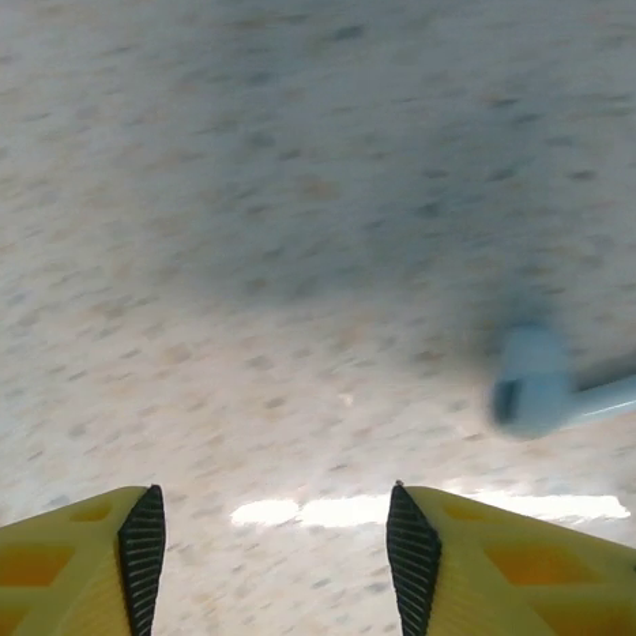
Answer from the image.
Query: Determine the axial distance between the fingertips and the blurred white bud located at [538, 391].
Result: 23 mm
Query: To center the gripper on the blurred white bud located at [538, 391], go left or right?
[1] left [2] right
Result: 2
